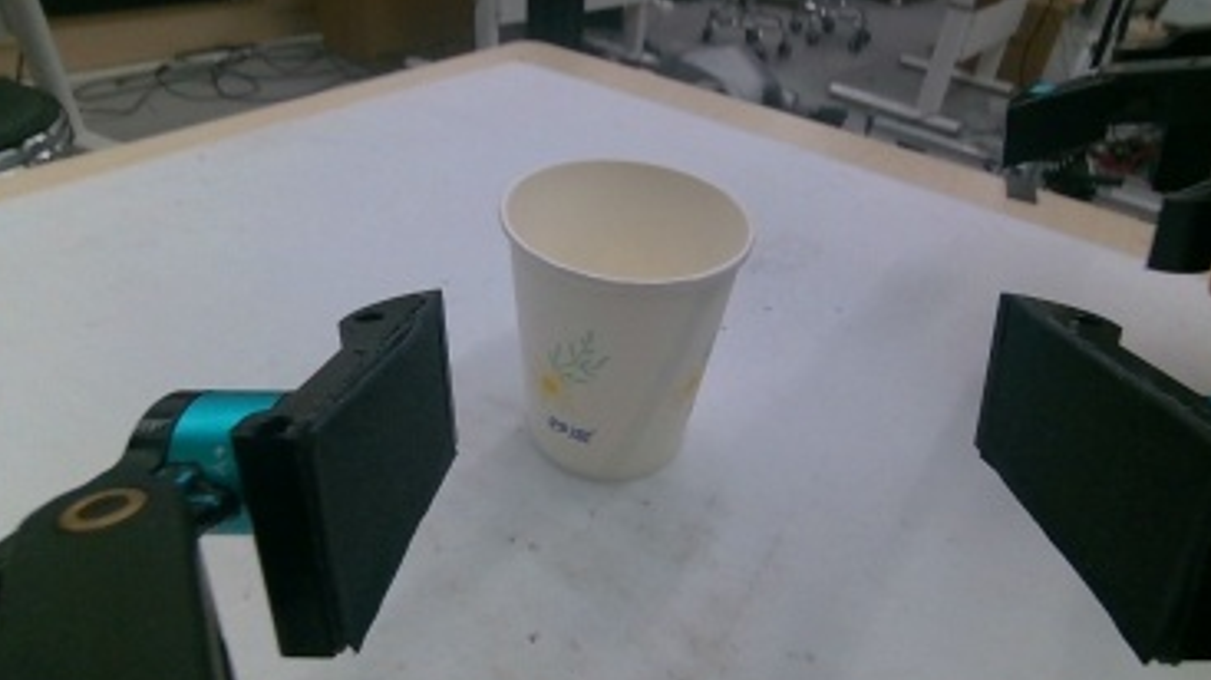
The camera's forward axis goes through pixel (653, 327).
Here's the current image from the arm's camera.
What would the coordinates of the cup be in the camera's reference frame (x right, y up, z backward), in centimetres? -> (-0.7, 2.9, -23.2)
